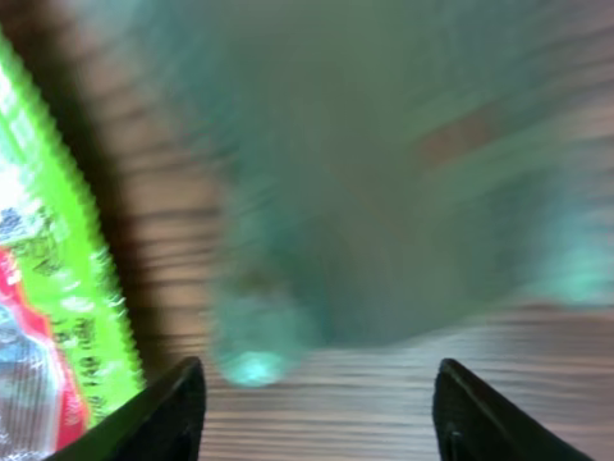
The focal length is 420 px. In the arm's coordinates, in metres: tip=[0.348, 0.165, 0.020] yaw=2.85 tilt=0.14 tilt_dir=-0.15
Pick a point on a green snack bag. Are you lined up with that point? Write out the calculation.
Green snack bag: at (27, 370)
Spot straight below the gripper: (330, 306)
Error right in the picture ≈ -0.094 m
Error up in the picture ≈ -0.024 m
Picture right, in the arm's axes = (cos(yaw), sin(yaw)) = (cos(2.85), sin(2.85)) = (-0.958, 0.287)
Picture up, in the arm's axes = (-sin(yaw), cos(yaw)) = (-0.287, -0.958)
Move = error right × picture right + error up × picture up = -0.094 × (-0.958, 0.287) + (-0.024) × (-0.287, -0.958) = (0.097, -0.004) m
New position = tip + move = (0.348, 0.165) + (0.097, -0.004) = (0.445, 0.161) m
Length of the move = √(0.097² + (-0.004)²) = 0.097 m
Lined up (within 0.02 m)? 0.097 ≥ 0.02, so no
